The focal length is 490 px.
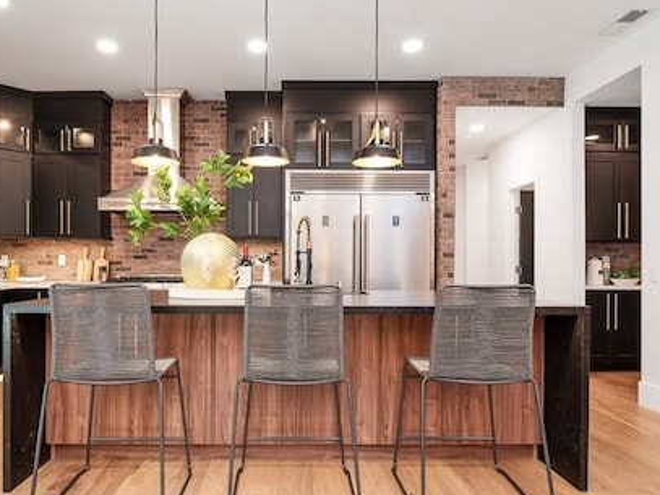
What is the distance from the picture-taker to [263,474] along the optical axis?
2.42 meters

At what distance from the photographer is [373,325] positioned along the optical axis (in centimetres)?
264

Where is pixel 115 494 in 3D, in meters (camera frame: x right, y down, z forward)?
(-0.99, 1.14, 2.17)

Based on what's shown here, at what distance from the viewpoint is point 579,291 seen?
4.86m

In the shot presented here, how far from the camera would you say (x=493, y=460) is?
8.88 ft

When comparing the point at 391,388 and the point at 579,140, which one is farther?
the point at 579,140

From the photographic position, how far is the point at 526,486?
2.44 meters

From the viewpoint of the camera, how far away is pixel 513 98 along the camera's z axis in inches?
202

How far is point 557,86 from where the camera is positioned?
517cm

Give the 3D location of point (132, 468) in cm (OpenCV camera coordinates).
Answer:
(-103, 115, 245)

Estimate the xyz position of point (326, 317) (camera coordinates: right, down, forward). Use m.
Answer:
(-0.02, 0.29, 2.06)

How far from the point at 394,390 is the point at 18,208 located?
14.8ft

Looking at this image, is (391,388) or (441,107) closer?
(391,388)

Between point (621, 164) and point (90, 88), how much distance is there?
18.5ft

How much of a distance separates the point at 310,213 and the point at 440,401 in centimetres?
274

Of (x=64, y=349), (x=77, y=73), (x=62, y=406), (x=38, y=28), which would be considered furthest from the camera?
(x=77, y=73)

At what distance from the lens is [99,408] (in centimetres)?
250

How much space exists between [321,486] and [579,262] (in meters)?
3.64

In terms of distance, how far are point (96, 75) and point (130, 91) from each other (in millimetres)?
528

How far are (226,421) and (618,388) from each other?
3.63 meters

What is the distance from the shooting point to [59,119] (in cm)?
522

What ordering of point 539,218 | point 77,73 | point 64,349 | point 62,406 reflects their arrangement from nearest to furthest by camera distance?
1. point 64,349
2. point 62,406
3. point 77,73
4. point 539,218

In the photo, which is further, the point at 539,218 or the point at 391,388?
the point at 539,218
